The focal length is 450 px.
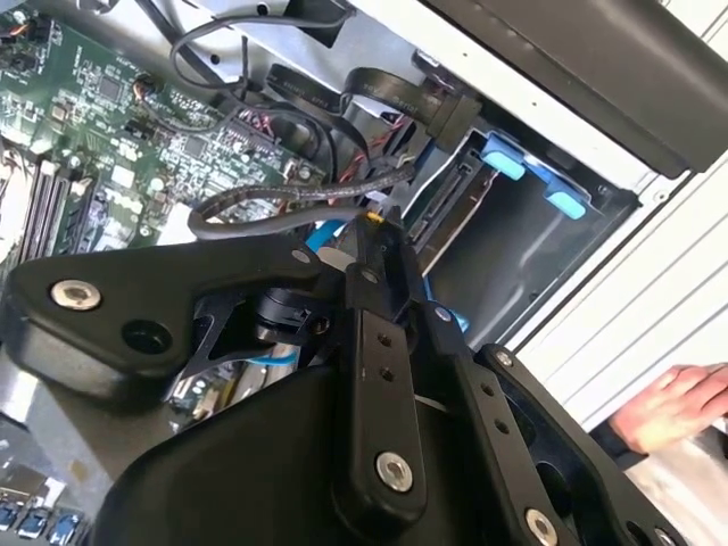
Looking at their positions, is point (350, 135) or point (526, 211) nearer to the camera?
point (350, 135)

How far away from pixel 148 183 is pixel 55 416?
285 mm

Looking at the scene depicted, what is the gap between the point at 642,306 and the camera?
1.281ft

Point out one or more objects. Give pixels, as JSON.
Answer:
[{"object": "black sleeved disk wire", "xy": [264, 193]}]

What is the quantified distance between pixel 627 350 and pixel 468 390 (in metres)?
0.40

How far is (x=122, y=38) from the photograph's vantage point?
0.916 ft

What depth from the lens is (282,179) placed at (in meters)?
0.31

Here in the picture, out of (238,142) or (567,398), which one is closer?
(238,142)

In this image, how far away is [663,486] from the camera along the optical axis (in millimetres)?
648

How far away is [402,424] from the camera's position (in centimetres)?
7.5

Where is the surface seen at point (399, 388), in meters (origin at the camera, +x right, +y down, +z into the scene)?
(0.007, 0.022, 0.083)

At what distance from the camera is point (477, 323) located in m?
0.23

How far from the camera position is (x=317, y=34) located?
7.77 inches

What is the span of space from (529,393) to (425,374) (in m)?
0.03

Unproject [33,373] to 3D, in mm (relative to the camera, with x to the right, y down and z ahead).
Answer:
(-48, 15, 65)

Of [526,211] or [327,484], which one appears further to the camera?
[526,211]

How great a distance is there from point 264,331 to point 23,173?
0.30m

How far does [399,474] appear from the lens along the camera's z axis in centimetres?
6.6
